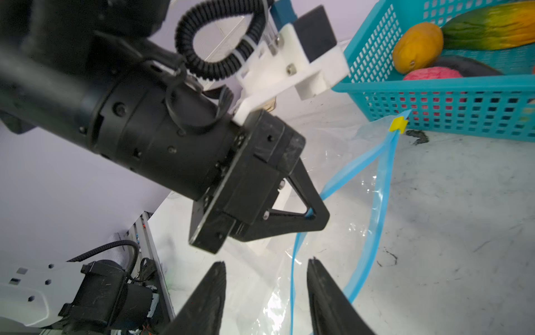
(1) How far left/right, up/down and in/out from the fingertips is the teal perforated plastic basket located at (480, 106)?
Solution: 22.2 centimeters to the right, then 4.9 centimeters up, then 12.9 centimeters forward
